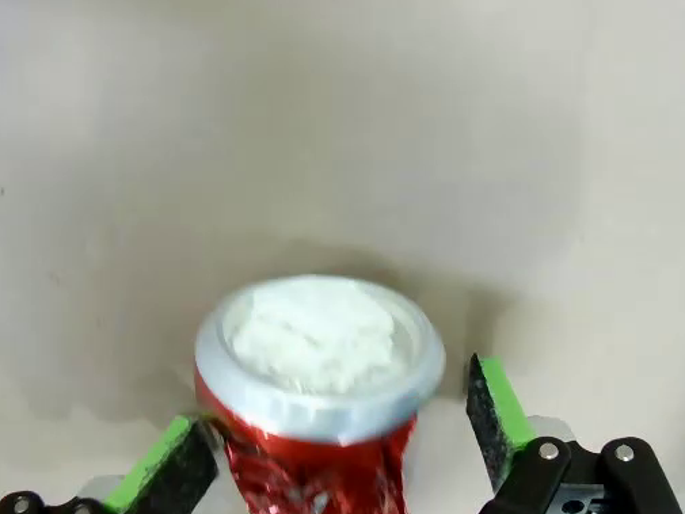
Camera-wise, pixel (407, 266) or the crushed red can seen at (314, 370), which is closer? crushed red can seen at (314, 370)
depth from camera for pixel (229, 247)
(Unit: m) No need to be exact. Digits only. 0.11
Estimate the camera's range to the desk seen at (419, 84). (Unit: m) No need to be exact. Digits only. 0.11
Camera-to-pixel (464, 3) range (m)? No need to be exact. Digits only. 0.10
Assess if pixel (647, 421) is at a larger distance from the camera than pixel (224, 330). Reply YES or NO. YES.
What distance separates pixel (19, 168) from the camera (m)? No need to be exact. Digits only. 0.09
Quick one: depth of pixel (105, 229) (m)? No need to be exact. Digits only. 0.10
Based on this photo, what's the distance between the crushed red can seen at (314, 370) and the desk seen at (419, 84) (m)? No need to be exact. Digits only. 0.07
